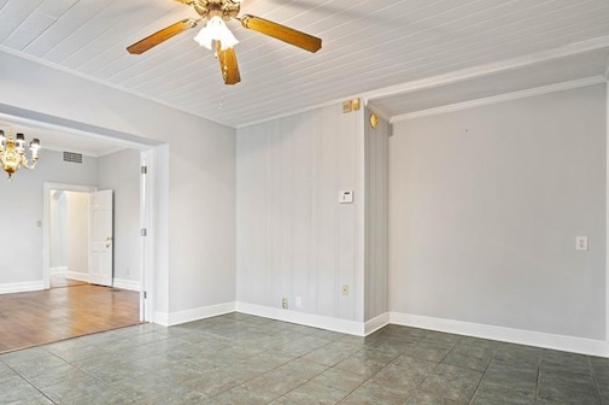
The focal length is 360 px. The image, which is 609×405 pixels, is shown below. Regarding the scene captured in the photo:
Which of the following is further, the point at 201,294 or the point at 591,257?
the point at 201,294

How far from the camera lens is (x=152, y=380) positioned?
2673 mm

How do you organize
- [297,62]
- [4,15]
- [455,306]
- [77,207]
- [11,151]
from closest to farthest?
[4,15], [297,62], [455,306], [11,151], [77,207]

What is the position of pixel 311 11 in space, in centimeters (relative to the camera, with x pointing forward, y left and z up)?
(263, -4, 132)

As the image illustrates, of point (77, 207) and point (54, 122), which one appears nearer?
point (54, 122)

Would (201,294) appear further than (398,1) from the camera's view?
Yes

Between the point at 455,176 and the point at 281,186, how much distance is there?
6.84 feet

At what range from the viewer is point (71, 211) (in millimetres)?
9091

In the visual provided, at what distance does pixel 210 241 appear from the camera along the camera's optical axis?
4.91 meters

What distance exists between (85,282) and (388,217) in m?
7.09

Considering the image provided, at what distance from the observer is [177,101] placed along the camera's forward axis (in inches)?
172

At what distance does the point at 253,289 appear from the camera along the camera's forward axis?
16.4ft

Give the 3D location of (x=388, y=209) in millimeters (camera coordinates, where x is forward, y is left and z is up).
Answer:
(4772, -1061, -96)

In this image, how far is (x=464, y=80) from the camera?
3683mm

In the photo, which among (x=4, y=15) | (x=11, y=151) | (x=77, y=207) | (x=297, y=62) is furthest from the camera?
(x=77, y=207)

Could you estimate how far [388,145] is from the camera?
4815mm

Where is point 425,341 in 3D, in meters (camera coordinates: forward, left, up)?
(3.88, -1.26, -1.47)

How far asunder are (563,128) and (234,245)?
4.05 m

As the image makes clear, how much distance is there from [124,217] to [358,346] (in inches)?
227

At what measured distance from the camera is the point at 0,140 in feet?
16.9

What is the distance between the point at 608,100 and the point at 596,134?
1.01 feet

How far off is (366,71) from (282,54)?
2.84 ft

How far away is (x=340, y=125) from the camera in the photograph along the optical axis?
4370 millimetres
